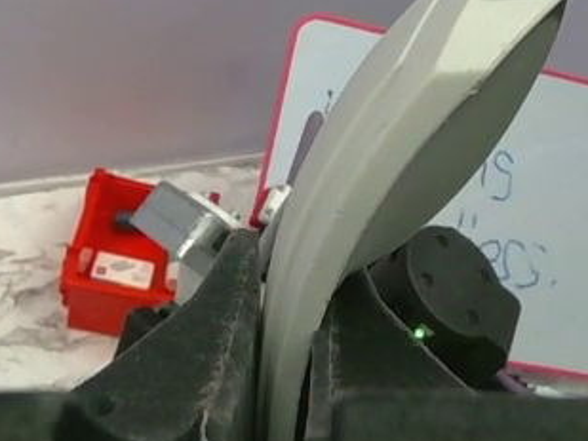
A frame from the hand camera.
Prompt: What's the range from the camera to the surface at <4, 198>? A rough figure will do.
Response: 85 cm

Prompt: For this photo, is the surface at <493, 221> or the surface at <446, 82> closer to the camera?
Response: the surface at <446, 82>

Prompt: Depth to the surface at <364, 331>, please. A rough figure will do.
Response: 10 cm

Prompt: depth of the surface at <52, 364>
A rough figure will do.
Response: 74 cm

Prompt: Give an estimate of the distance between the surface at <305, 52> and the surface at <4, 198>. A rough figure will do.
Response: 34 cm

